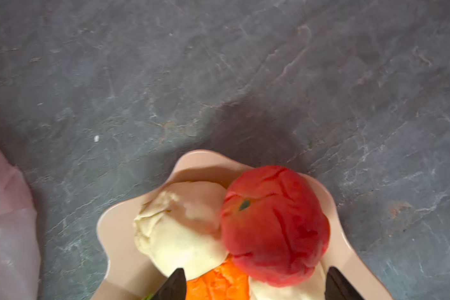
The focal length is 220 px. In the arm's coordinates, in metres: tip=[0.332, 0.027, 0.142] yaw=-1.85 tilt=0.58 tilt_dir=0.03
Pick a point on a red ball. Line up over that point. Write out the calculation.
Red ball: at (274, 226)
Spot straight below the gripper: (256, 267)
Error right in the image ≈ 0.010 m
Error up in the image ≈ 0.020 m
Image right, in the arm's axes = (cos(yaw), sin(yaw)) = (cos(-1.85), sin(-1.85)) = (-0.276, -0.961)
Image up, in the arm's axes = (-sin(yaw), cos(yaw)) = (0.961, -0.276)
Move = error right * image right + error up * image up = 0.010 * (-0.276, -0.961) + 0.020 * (0.961, -0.276) = (0.016, -0.015) m
Target = tip + move = (0.332, 0.027) + (0.016, -0.015) = (0.348, 0.012) m
Length of the move = sqrt(0.016^2 + (-0.015)^2) = 0.022 m
Lined up to begin with (within 0.02 m)? 0.022 >= 0.02, so no
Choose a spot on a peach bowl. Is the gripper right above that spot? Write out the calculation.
Peach bowl: at (116, 272)
Spot straight below the gripper: (256, 267)
Error right in the image ≈ -0.144 m
Error up in the image ≈ -0.038 m
Image right, in the arm's axes = (cos(yaw), sin(yaw)) = (cos(-1.85), sin(-1.85)) = (-0.276, -0.961)
Image up, in the arm's axes = (-sin(yaw), cos(yaw)) = (0.961, -0.276)
Move = error right * image right + error up * image up = -0.144 * (-0.276, -0.961) + (-0.038) * (0.961, -0.276) = (0.003, 0.149) m
Target = tip + move = (0.332, 0.027) + (0.003, 0.149) = (0.335, 0.176) m
Length of the move = sqrt(0.003^2 + 0.149^2) = 0.149 m
Lined up (within 0.02 m)? 0.149 >= 0.02, so no
